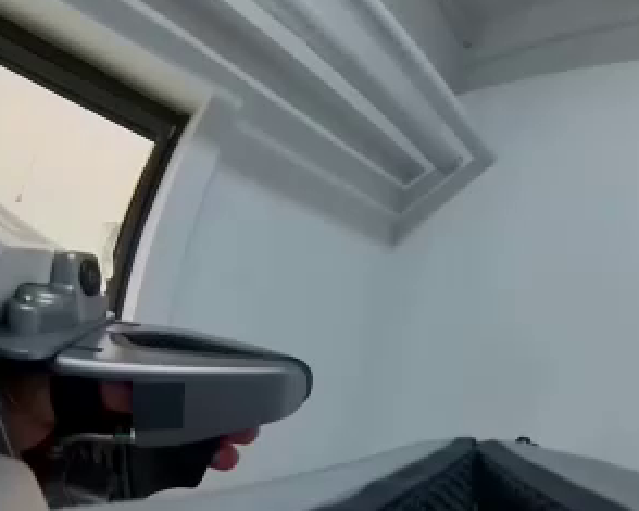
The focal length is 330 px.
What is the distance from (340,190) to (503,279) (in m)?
0.831

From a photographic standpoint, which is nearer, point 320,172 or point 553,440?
point 553,440

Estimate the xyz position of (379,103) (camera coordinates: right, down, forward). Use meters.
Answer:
(0.208, -0.626, 1.310)

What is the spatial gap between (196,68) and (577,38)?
74.68 inches

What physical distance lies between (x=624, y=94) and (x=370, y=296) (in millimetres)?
1523

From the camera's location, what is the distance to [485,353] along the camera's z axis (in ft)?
3.655

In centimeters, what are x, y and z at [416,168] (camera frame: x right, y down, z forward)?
(48.1, -46.7, 167.5)

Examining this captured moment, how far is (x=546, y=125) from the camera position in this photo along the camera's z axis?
118.8 cm

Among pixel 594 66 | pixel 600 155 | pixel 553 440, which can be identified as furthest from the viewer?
pixel 594 66

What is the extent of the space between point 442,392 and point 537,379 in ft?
1.358

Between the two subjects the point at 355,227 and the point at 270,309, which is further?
the point at 355,227

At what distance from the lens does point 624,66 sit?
946 mm

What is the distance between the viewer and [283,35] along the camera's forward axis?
114.3 cm

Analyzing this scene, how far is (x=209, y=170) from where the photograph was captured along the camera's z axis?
116.8 cm

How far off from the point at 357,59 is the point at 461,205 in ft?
2.535

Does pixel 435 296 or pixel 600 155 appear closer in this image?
pixel 600 155

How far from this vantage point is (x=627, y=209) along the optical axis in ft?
2.674

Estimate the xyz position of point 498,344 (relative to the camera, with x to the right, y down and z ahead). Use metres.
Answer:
(0.654, 0.343, 1.082)

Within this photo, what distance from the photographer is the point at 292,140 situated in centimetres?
139.1

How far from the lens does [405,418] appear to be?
52.05 inches

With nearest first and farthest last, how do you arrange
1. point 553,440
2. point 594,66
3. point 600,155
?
point 553,440, point 600,155, point 594,66

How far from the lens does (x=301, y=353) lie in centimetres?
137.1

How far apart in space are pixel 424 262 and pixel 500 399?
72.3 cm
